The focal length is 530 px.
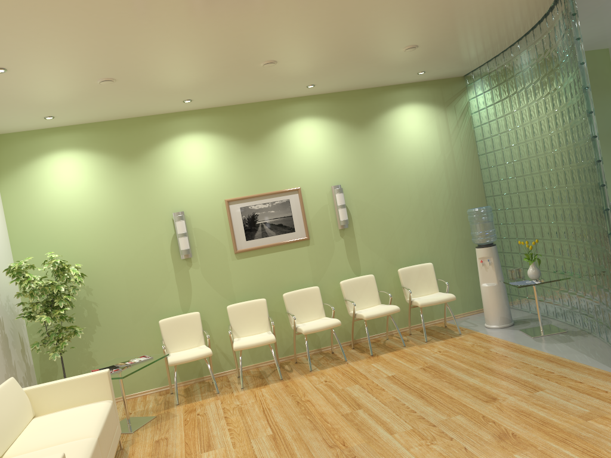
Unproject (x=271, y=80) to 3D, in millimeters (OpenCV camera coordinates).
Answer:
(-376, -1661, 5904)

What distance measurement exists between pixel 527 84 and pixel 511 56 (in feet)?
1.61

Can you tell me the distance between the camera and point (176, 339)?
630cm

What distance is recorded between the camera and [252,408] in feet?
17.2

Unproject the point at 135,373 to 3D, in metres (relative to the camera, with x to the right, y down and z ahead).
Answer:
(-2.05, 1.75, 6.40)

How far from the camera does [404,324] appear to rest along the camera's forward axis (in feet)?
23.7

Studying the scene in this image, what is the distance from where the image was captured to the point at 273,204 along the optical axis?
6.84m

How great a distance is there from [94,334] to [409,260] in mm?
4133

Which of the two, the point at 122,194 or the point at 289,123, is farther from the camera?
the point at 289,123

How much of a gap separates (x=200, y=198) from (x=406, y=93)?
3167 millimetres

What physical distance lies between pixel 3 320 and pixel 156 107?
111 inches

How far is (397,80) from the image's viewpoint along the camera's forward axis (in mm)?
7018

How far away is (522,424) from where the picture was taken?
388 cm

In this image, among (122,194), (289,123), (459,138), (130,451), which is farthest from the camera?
(459,138)

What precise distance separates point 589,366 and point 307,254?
11.3 feet

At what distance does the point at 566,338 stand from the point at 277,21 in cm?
439

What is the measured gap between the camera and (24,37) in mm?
3664

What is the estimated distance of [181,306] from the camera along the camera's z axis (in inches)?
258

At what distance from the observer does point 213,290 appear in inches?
261

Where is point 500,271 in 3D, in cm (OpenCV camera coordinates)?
(241, 52, 655)

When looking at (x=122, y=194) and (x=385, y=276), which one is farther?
(x=385, y=276)

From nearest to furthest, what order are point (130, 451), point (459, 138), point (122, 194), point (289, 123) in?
point (130, 451) → point (122, 194) → point (289, 123) → point (459, 138)

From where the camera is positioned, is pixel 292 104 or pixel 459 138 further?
pixel 459 138
